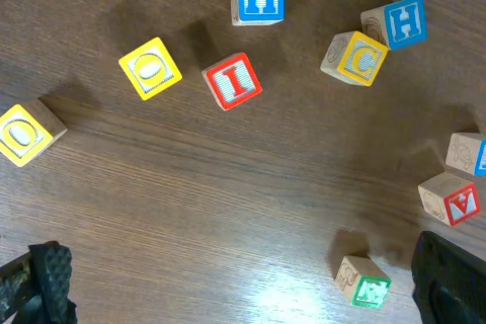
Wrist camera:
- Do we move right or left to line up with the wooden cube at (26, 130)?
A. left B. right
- A
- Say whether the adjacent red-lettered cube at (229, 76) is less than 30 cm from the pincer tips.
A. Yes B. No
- A
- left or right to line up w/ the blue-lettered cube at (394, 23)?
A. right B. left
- A
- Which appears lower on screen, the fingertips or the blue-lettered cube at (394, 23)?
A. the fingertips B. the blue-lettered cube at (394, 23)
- A
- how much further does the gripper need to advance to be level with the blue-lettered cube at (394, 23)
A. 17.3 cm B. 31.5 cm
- A
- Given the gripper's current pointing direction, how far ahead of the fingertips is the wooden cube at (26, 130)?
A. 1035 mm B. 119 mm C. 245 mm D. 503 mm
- B
